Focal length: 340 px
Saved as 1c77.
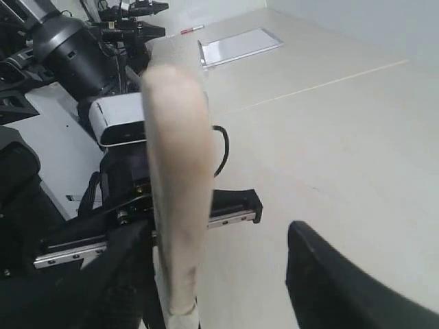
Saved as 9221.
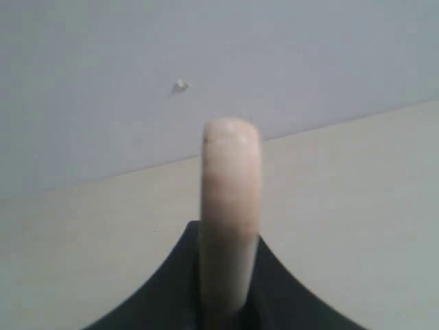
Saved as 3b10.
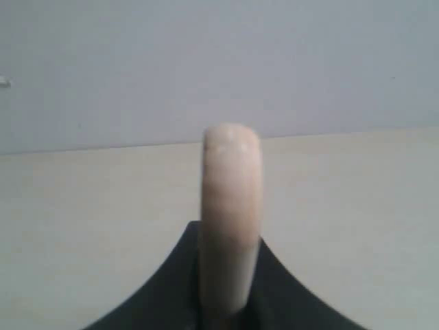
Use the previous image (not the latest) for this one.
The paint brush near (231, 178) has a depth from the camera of 0.069 meters.
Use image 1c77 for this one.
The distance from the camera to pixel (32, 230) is 0.436 meters.
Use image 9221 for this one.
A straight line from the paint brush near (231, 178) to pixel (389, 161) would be 0.396 meters long.
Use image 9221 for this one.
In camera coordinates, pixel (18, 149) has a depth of 0.570 meters.
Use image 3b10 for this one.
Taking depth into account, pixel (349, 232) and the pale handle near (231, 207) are 0.328 meters apart.
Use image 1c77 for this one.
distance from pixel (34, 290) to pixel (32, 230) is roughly 0.073 meters
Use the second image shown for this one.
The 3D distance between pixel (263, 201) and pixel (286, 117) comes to 0.150 meters.
